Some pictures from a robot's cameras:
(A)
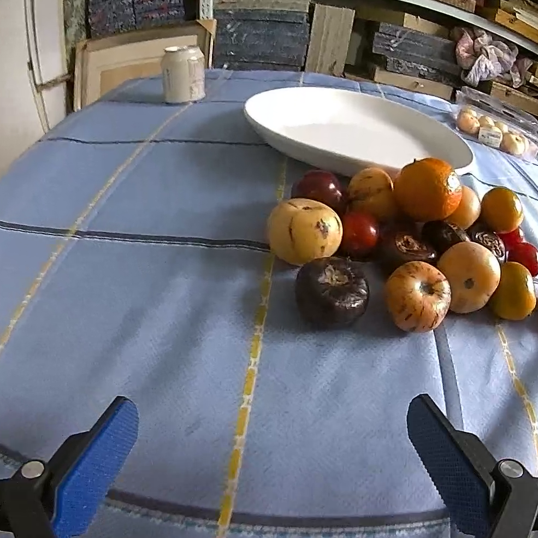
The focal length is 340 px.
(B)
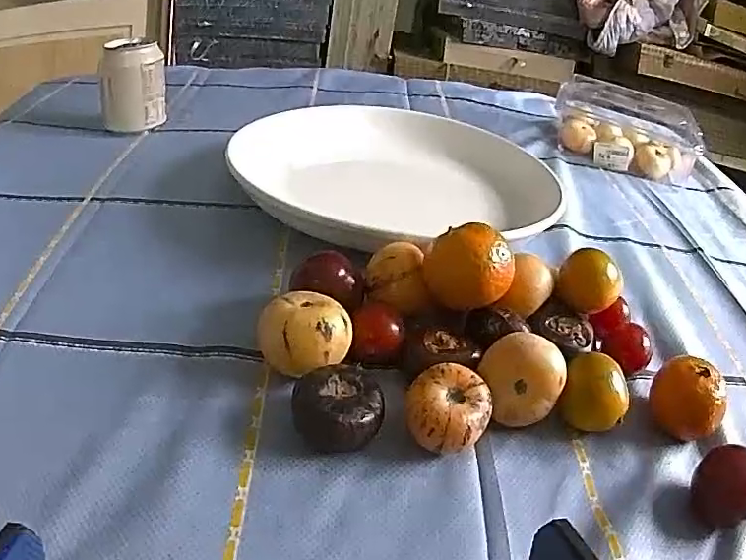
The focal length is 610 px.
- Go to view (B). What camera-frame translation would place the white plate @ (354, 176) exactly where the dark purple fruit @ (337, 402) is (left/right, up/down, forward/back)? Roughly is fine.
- 0.03m left; 0.17m down; 0.22m back
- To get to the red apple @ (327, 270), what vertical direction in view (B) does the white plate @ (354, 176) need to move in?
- down
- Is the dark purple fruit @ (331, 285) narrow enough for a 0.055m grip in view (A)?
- yes
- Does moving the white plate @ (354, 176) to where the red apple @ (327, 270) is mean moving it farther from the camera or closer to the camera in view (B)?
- closer
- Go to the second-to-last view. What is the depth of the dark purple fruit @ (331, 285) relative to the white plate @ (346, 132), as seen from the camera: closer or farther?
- closer
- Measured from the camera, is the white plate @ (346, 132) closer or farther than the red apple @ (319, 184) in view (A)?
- farther
